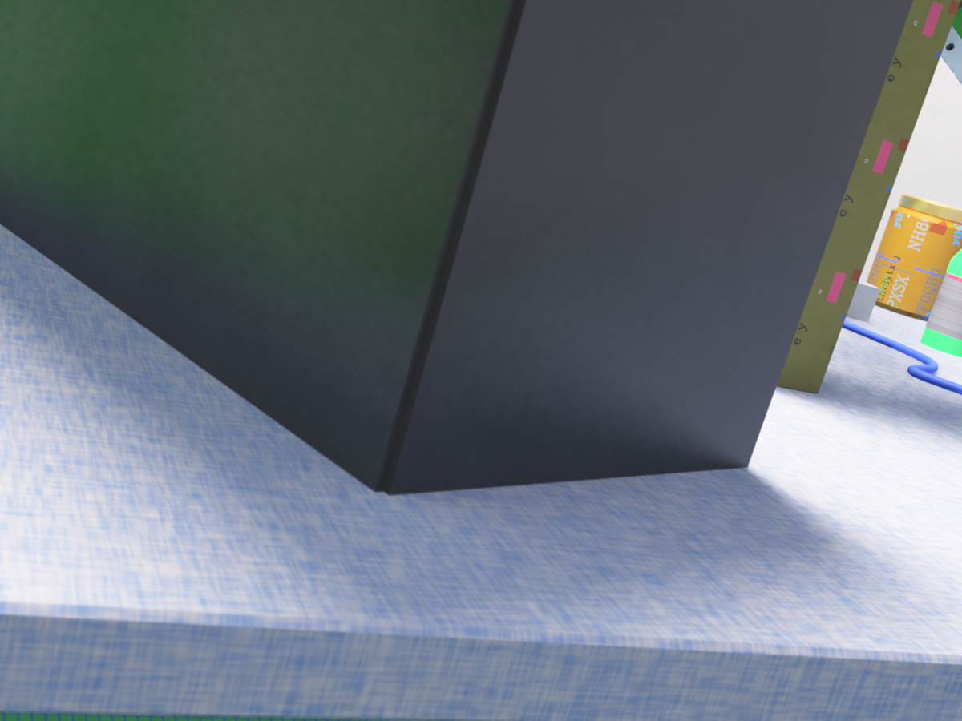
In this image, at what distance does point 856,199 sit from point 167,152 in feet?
1.322

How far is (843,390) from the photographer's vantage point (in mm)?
753

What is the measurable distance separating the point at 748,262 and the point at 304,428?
7.21 inches

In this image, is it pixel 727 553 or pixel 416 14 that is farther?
pixel 727 553

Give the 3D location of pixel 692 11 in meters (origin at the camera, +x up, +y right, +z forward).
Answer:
(0.112, 0.068, 0.381)

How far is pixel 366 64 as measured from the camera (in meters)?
0.374

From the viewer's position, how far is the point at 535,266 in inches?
14.75

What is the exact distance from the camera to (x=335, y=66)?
0.385 m

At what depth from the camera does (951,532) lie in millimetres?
506

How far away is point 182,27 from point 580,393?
0.675 feet

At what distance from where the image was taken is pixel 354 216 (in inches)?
14.84

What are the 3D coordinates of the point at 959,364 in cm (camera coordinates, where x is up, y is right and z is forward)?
(-0.4, 41.1, 102.1)

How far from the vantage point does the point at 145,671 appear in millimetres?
266

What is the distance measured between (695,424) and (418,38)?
0.198 metres

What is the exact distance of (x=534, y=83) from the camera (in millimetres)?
345

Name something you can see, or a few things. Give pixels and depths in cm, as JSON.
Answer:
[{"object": "jar", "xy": [915, 255], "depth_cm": 125.5}]

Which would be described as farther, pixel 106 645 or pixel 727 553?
pixel 727 553

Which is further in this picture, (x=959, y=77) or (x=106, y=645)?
(x=959, y=77)
